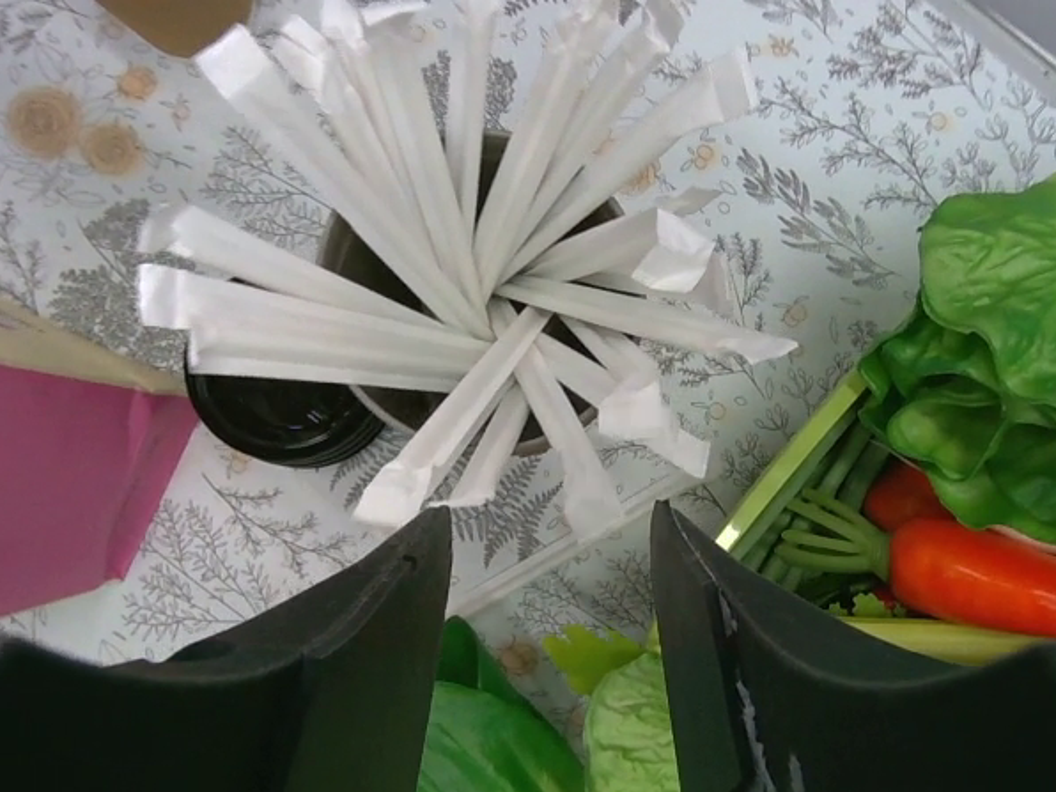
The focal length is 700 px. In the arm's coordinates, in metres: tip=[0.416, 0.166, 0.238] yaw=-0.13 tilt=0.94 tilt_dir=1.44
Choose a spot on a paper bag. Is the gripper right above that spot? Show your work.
Paper bag: pixel (89, 426)
Spot straight below the gripper: (550, 516)
Offset right in the image ≈ -0.191 m
Offset up in the image ≈ 0.031 m
Image right, in the arm's axes = (cos(yaw), sin(yaw)) = (cos(-0.13), sin(-0.13)) = (0.992, -0.130)
Image up, in the arm's axes = (-sin(yaw), cos(yaw)) = (0.130, 0.992)
Move = offset right × image right + offset up × image up = -0.191 × (0.992, -0.130) + 0.031 × (0.130, 0.992) = (-0.185, 0.056) m
Goal = tip + move = (0.416, 0.166) + (-0.185, 0.056) = (0.231, 0.222) m
Distance to move = √((-0.185)² + 0.056²) = 0.193 m
Lined up (within 0.02 m)? 0.193 ≥ 0.02, so no
